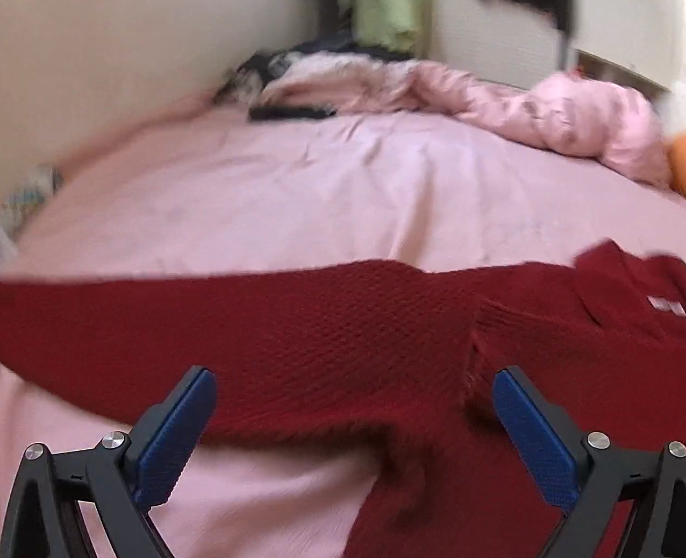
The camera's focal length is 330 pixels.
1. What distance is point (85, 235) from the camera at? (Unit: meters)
Roughly 0.310 m from the viewpoint.
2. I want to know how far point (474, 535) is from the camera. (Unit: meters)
It's roughly 0.107 m from the lens.
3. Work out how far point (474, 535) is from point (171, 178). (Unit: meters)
It comes to 0.529 m.
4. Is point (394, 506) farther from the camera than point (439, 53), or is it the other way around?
Point (439, 53) is the farther one.
